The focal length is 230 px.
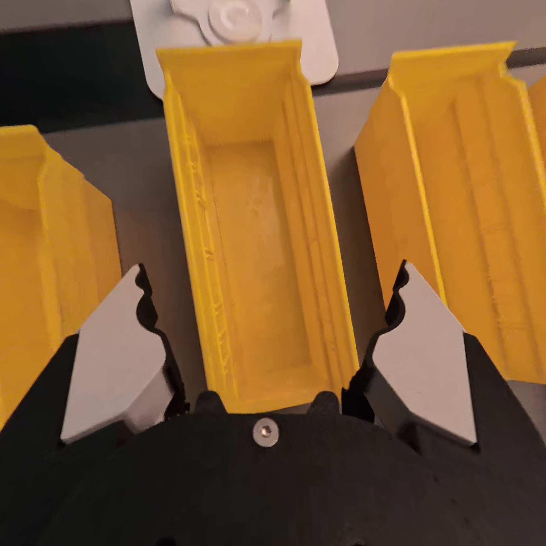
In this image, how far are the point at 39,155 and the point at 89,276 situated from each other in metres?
0.095

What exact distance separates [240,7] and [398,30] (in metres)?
0.199

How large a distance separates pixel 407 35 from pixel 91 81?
0.386 meters

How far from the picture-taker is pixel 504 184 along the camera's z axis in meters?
0.203

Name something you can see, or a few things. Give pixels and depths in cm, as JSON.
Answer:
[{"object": "bin", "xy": [260, 236], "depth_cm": 26.3}]

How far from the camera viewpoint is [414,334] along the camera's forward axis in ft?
0.254

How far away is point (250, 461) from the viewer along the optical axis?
0.151ft

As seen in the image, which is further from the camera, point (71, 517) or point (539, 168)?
point (539, 168)

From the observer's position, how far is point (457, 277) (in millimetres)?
255

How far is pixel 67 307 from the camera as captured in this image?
156mm

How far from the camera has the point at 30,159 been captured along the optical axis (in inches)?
6.78

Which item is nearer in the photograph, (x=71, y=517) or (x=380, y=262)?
(x=71, y=517)

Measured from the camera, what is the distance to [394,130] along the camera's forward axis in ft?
0.625

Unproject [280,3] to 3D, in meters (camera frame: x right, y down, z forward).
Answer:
(0.009, -0.318, 0.271)

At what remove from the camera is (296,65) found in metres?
0.178

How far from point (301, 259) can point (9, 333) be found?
0.901ft

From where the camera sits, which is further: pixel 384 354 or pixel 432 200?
pixel 432 200

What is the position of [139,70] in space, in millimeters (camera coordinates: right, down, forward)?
(-152, -230, 260)
